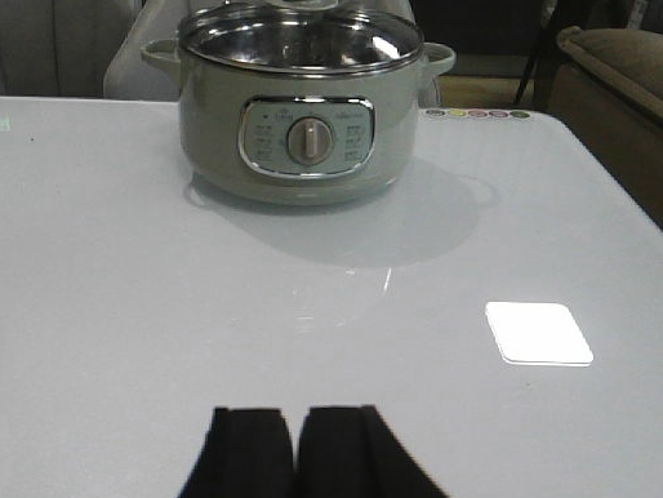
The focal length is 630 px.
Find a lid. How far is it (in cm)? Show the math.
Location: (348, 39)
Edges: (180, 40), (422, 37)
Span in the image = √((422 - 180)² + (40 - 37)²) = 242 px
Actual span ≈ 22.9 cm
Depth = focal length × actual span / span in the image = 630 × 22.9 / 242 = 59.6 cm
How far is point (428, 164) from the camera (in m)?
0.719
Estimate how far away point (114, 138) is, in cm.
74.3
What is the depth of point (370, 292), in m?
0.513
